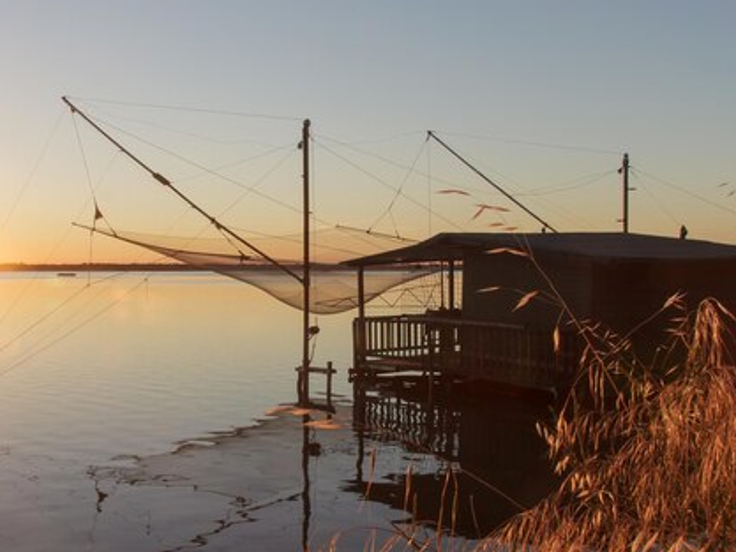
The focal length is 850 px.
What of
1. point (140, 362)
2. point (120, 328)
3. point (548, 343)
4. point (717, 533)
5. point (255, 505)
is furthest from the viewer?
point (120, 328)

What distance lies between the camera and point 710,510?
14.2 ft

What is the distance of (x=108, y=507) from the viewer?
544 inches

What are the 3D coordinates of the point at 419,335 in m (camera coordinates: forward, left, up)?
(28.62, -1.71, -2.03)

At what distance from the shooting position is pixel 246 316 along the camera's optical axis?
243 feet

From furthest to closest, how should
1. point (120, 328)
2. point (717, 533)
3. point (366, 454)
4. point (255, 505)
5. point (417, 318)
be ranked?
point (120, 328) > point (417, 318) > point (366, 454) > point (255, 505) > point (717, 533)

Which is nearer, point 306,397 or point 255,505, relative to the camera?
point 255,505

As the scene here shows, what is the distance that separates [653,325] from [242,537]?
14275mm

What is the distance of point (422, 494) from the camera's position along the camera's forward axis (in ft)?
48.3

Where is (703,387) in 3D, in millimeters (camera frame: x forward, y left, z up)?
(4833, -1859, -621)

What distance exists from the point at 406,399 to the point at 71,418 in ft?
32.4

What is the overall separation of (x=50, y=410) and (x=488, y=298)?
13.3m

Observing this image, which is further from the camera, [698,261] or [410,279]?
[410,279]

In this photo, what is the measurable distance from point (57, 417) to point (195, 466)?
786 cm

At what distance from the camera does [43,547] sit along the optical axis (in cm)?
1173

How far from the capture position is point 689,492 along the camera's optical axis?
14.9 feet

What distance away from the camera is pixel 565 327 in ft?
70.1

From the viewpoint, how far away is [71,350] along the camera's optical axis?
4362 centimetres

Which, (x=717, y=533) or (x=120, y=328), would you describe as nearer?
(x=717, y=533)

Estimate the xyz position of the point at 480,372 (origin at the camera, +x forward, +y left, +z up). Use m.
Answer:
(23.31, -3.07, -2.66)

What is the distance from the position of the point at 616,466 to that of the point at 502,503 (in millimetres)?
9240

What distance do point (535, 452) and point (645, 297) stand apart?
6.64 metres

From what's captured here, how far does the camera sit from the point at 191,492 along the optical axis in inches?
588
